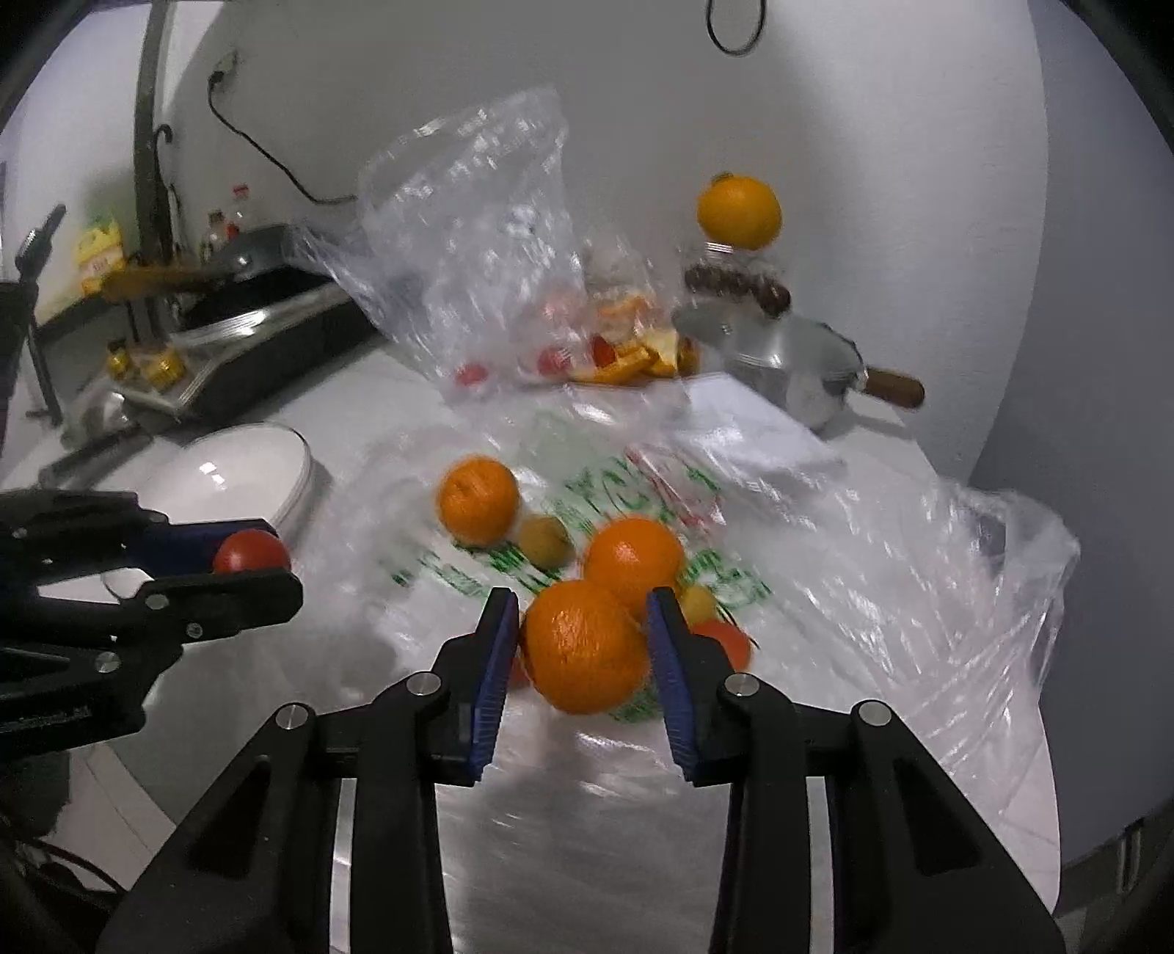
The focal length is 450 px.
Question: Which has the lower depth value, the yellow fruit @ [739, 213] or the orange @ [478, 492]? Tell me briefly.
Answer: Closer: the orange

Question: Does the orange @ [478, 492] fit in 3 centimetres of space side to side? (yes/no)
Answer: No

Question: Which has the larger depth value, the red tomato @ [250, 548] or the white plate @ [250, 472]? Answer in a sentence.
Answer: The white plate is the more distant one.

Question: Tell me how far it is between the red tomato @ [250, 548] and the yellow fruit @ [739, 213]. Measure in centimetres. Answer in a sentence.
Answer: The distance is about 49.2 centimetres.

